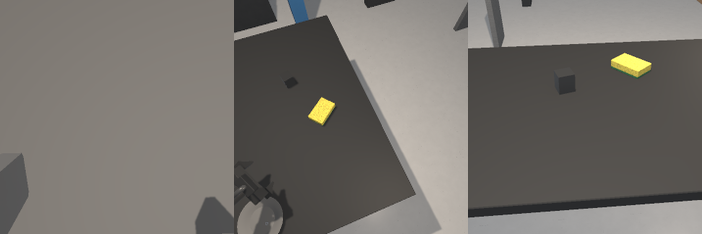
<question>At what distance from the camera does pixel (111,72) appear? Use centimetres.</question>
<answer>About 26.6 centimeters.</answer>
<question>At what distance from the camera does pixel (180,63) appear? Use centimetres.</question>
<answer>About 23.7 centimeters.</answer>
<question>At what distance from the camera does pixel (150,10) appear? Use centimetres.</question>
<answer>About 26.3 centimeters.</answer>
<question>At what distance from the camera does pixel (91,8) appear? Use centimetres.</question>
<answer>About 29.7 centimeters.</answer>
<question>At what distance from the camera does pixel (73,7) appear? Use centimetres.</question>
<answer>About 30.8 centimeters.</answer>
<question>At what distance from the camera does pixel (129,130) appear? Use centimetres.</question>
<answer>About 24.3 centimeters.</answer>
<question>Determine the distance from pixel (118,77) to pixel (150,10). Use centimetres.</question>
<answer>About 5.8 centimeters apart.</answer>
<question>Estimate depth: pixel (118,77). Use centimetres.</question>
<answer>26.1 centimeters or so.</answer>
